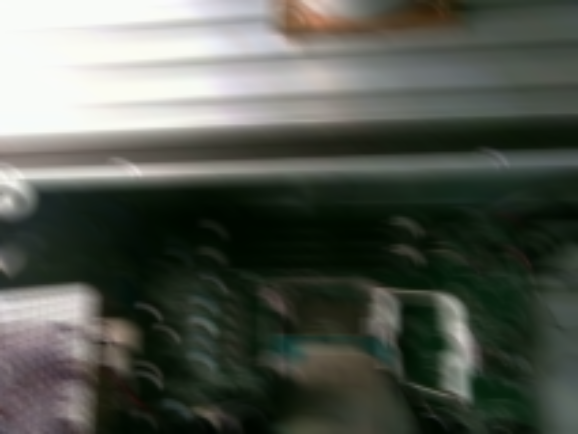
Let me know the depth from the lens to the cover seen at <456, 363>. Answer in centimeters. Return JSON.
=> {"result_cm": 20.9}
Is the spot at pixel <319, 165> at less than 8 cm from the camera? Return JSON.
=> {"result": false}
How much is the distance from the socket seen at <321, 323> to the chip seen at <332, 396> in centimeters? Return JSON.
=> {"result_cm": 13.0}
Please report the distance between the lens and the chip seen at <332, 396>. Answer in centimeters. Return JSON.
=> {"result_cm": 13.7}
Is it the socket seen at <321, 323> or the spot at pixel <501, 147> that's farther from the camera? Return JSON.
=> {"result": "socket seen at <321, 323>"}
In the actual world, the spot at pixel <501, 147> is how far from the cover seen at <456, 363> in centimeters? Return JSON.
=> {"result_cm": 13.9}
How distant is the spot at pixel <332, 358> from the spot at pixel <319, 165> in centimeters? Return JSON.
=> {"result_cm": 7.6}
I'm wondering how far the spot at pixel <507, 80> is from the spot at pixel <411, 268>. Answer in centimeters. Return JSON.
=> {"result_cm": 18.4}
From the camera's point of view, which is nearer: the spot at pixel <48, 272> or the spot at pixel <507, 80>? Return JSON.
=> {"result": "spot at pixel <48, 272>"}
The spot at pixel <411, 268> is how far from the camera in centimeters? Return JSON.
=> {"result_cm": 26.9}
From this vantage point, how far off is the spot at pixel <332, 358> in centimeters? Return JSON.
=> {"result_cm": 14.1}
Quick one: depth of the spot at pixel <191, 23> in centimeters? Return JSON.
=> {"result_cm": 32.8}
